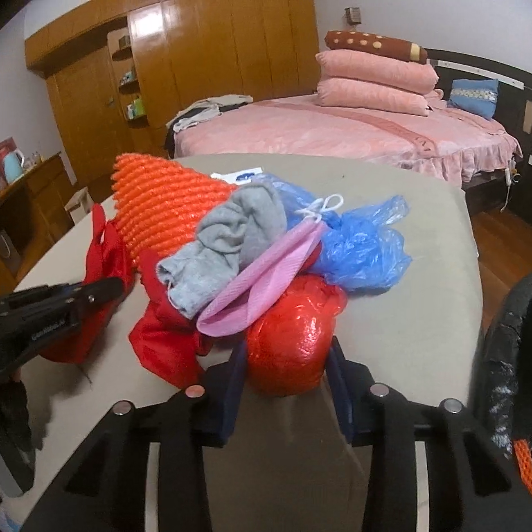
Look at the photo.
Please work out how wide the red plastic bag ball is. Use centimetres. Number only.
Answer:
3.6
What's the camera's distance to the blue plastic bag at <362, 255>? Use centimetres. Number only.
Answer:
14.7
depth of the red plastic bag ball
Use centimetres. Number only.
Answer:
10.6
